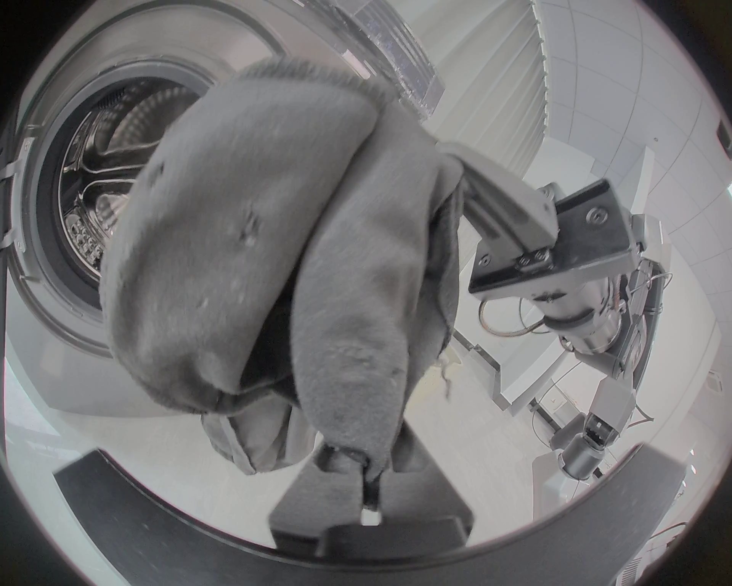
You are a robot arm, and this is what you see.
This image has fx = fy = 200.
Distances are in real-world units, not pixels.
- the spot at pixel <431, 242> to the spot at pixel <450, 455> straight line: 100 cm
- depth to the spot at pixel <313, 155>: 4 cm
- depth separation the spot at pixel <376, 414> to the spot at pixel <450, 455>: 62 cm
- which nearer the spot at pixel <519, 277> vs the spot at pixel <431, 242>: The spot at pixel <431, 242>
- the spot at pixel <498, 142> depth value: 106 cm
